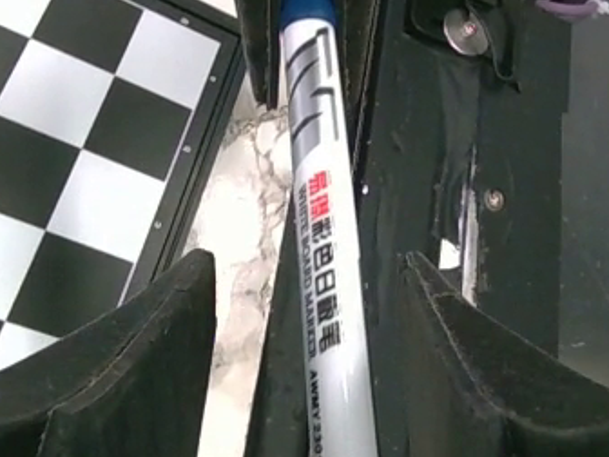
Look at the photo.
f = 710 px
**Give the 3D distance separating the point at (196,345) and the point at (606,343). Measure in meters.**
0.331m

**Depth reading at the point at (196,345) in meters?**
0.115m

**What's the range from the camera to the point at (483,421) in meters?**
0.062m

